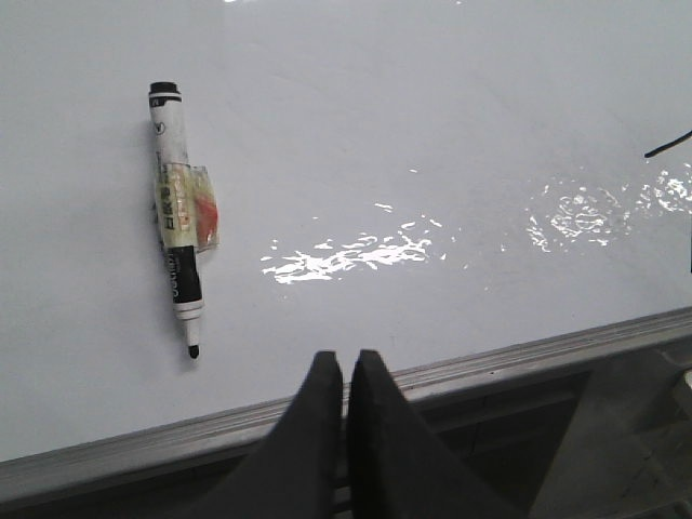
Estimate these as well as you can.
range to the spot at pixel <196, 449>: 0.280 m
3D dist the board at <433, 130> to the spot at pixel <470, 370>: 0.143 m
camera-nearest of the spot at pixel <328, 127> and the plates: no plates in view
